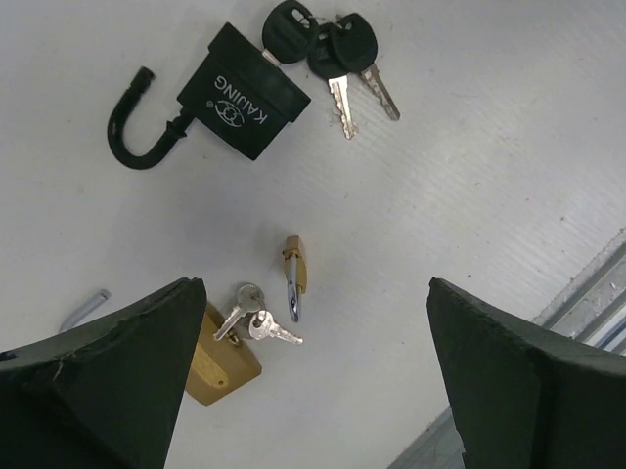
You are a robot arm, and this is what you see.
* **the spot at pixel (381, 129) camera range:** 9.1 inches
* **the spot at pixel (316, 416) depth estimate:** 11.7 inches
* **the spot at pixel (158, 303) camera distance:** 4.3 inches
